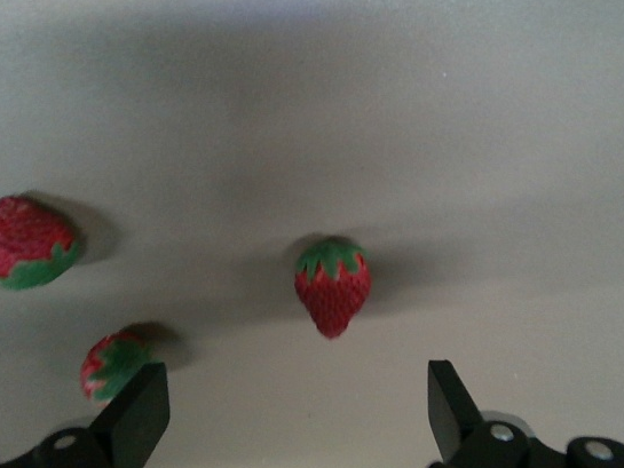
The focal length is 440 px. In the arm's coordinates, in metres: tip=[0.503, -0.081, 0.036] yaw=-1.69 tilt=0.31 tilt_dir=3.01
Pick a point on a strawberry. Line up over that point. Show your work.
Strawberry: at (333, 277)
Going straight down, the gripper lands at: (304, 297)
Gap right in the image ≈ 0.013 m
Gap up in the image ≈ 0.024 m
Image right, in the arm's axes = (cos(yaw), sin(yaw)) = (cos(-1.69), sin(-1.69)) = (-0.119, -0.993)
Image up, in the arm's axes = (-sin(yaw), cos(yaw)) = (0.993, -0.119)
Move = gap right · image right + gap up · image up = 0.013 · (-0.119, -0.993) + 0.024 · (0.993, -0.119) = (0.022, -0.016) m
Goal = tip + move = (0.503, -0.081) + (0.022, -0.016) = (0.525, -0.097) m
Distance to move = √(0.022² + (-0.016)²) = 0.027 m
Already lined up (within 0.02 m)? 0.027 ≥ 0.02, so no
